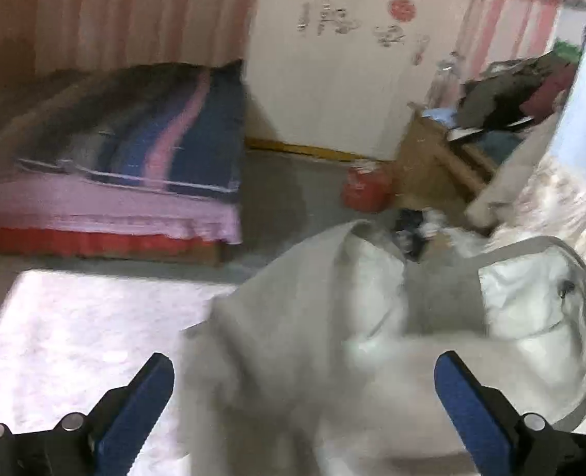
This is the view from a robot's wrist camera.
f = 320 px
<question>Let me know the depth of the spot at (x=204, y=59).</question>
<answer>Roughly 245.9 cm.</answer>
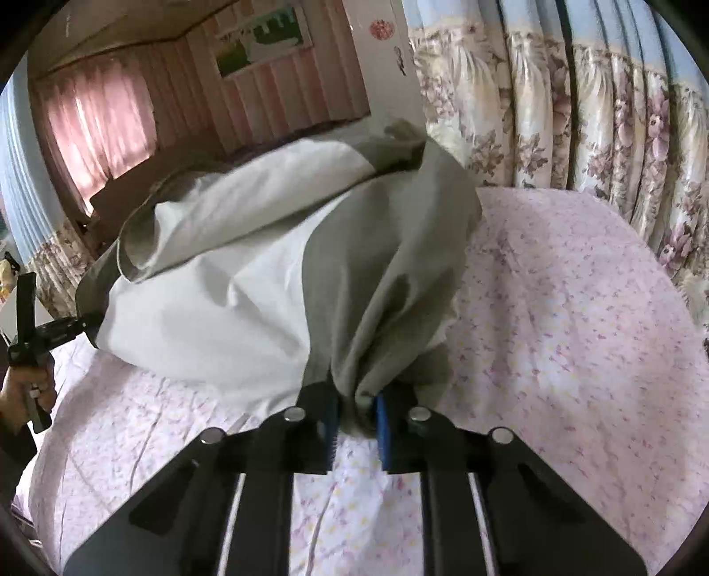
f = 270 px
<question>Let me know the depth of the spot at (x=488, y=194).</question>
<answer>Roughly 30.4 cm.</answer>
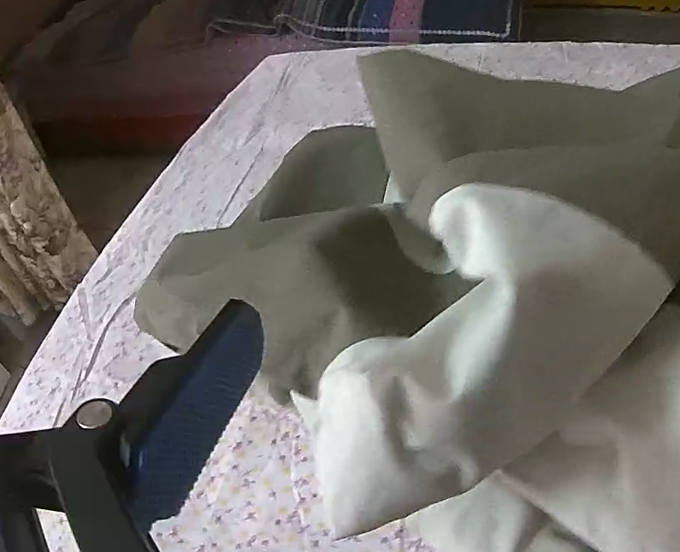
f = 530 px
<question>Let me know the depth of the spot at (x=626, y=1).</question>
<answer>Roughly 215.0 cm.</answer>
